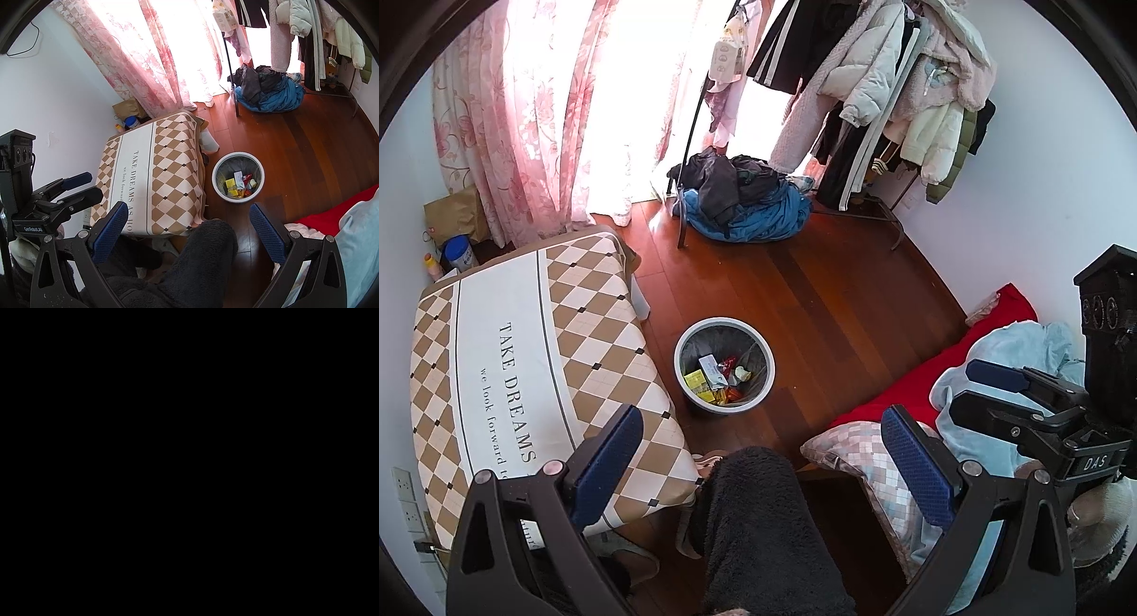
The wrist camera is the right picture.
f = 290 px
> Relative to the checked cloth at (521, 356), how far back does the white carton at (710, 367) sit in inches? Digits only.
17.5
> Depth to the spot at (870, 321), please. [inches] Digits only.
51.6
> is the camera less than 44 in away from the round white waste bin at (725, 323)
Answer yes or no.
Yes.
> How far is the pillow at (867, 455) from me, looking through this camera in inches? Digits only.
19.5
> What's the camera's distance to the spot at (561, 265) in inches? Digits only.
19.5
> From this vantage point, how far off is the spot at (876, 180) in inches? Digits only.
70.0
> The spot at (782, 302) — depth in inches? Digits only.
47.3
